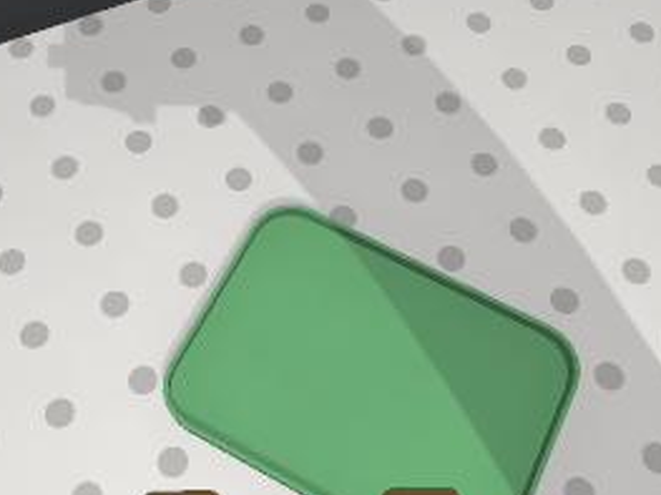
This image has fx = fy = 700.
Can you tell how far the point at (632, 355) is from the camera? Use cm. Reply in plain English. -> The point at (632, 355) is at a depth of 42.7 cm.
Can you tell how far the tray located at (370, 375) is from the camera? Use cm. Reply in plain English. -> The tray located at (370, 375) is at a depth of 40.1 cm.
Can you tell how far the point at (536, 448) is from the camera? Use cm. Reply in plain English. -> The point at (536, 448) is at a depth of 39.5 cm.
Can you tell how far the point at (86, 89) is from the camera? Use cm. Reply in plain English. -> The point at (86, 89) is at a depth of 45.9 cm.
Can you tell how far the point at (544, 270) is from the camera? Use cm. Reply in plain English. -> The point at (544, 270) is at a depth of 44.2 cm.
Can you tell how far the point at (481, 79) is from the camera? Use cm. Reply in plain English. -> The point at (481, 79) is at a depth of 49.4 cm.
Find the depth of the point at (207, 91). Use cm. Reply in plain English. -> Seen from the camera, the point at (207, 91) lies at a depth of 46.8 cm.
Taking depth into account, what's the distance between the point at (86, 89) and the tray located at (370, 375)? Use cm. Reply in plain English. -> The point at (86, 89) and the tray located at (370, 375) are 26.5 cm apart.
